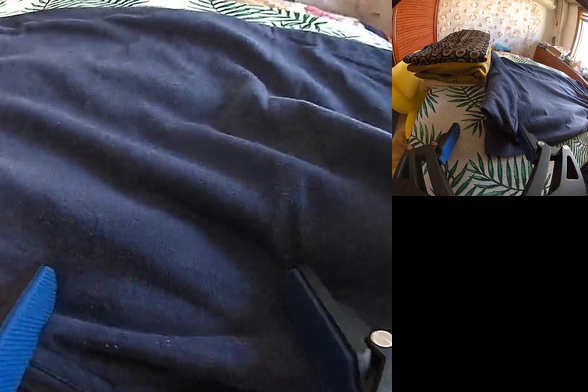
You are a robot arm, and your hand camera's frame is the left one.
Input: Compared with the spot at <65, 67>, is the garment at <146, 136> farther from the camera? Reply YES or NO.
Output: NO.
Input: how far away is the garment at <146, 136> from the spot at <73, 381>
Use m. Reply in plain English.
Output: The 3D distance between the spot at <73, 381> and the garment at <146, 136> comes to 0.116 meters.
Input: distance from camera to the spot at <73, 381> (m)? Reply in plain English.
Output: From where the picture was taken, the spot at <73, 381> is about 0.092 meters away.
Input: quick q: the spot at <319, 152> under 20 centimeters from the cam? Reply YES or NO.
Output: YES.
